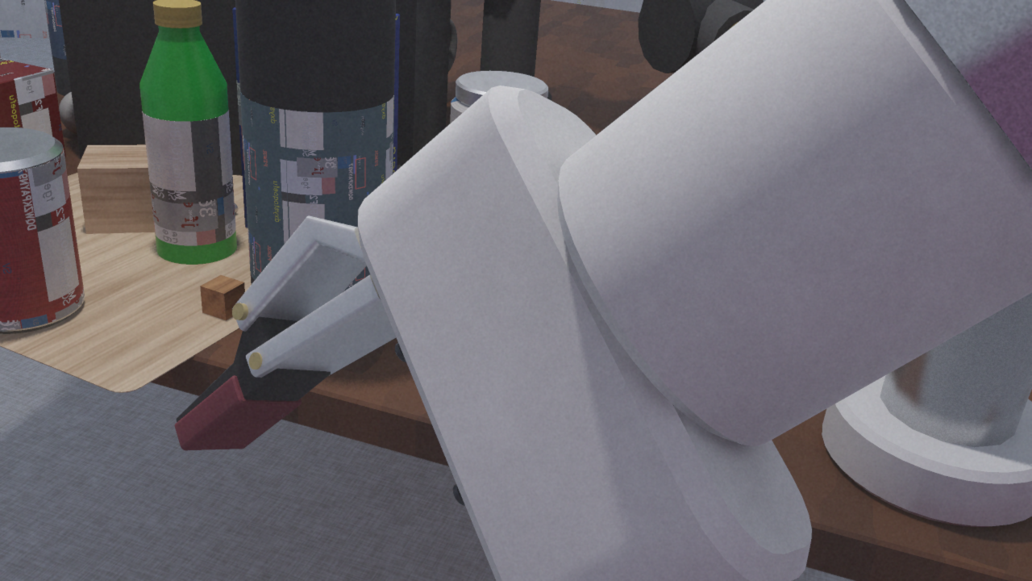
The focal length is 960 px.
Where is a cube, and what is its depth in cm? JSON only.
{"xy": [115, 190], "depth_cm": 71.3}
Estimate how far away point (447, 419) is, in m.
0.194
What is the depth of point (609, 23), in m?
1.590
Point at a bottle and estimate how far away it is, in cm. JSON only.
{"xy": [188, 140], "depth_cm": 64.9}
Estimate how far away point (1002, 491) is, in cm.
47.9
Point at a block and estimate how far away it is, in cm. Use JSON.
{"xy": [221, 296], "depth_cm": 61.6}
